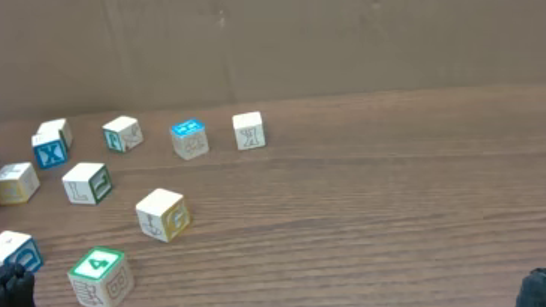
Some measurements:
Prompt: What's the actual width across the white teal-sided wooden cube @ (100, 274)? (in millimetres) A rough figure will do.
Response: about 46 mm

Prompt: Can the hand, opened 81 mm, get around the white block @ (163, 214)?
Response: yes

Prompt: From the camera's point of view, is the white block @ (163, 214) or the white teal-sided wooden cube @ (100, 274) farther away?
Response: the white block

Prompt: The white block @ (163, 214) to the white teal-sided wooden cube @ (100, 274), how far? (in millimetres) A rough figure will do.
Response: about 72 mm

